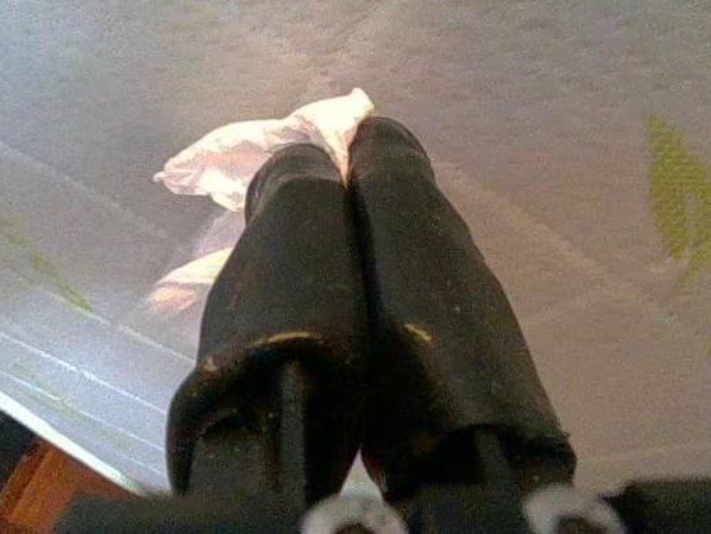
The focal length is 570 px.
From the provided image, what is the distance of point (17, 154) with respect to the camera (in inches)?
6.47

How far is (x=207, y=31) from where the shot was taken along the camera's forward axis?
0.370 feet

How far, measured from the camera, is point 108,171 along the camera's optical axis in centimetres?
15.6

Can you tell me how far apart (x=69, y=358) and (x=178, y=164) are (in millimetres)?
219

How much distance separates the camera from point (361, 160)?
10.7cm

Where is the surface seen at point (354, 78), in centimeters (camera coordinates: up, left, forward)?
(3.8, 0.0, 11.2)

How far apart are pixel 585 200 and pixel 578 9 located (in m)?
0.046

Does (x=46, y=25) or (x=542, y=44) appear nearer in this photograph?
(x=542, y=44)

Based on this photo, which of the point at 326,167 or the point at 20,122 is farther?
the point at 20,122

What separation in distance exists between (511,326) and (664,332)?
115 mm

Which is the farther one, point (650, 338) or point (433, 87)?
point (650, 338)

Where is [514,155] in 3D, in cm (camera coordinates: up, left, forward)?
(2.4, -3.4, 12.1)

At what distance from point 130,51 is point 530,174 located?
0.092 metres

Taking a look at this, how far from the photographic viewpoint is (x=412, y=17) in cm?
10.2

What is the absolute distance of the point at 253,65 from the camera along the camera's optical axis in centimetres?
11.5

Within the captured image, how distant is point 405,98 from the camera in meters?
0.112

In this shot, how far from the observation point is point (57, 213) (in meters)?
0.186

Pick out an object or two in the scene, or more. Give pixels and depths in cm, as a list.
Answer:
- crumpled white tissue (249, 151): 12.7 cm
